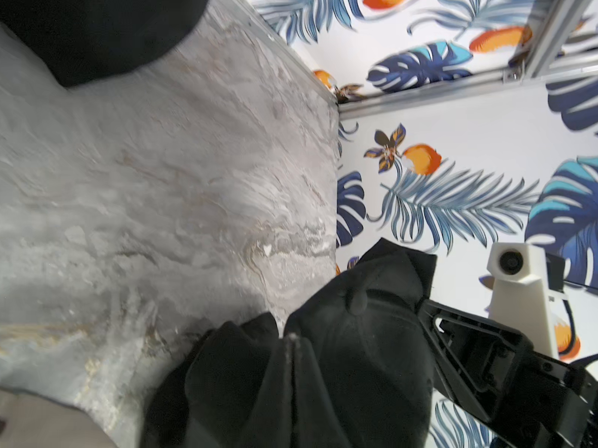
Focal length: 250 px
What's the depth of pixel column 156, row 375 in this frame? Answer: approx. 0.259m
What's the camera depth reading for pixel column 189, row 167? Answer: approx. 0.279m
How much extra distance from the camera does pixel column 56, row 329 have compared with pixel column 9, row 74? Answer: approx. 0.031m
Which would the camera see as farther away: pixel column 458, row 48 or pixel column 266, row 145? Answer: pixel column 458, row 48
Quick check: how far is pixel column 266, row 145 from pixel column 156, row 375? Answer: approx. 0.310m
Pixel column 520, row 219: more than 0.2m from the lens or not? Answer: yes
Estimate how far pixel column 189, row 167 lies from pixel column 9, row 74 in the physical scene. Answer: approx. 0.143m
